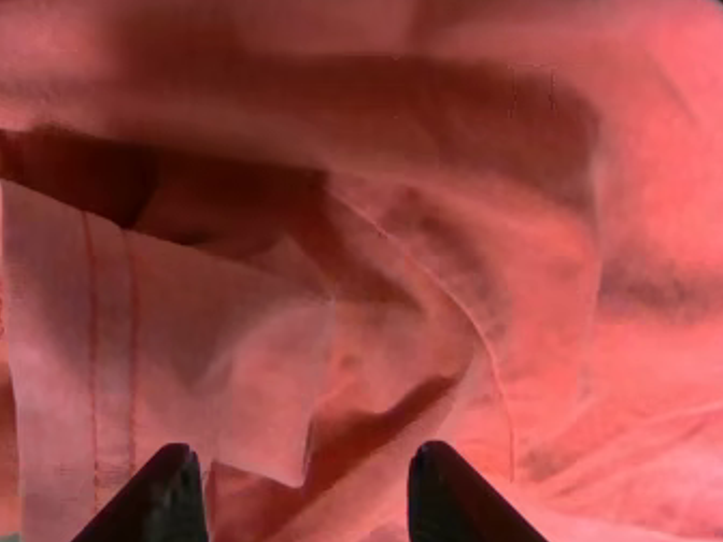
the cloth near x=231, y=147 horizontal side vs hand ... left
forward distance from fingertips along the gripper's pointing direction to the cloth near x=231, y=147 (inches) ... 2.9
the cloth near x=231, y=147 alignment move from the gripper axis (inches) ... left by 0.6, then up by 0.8
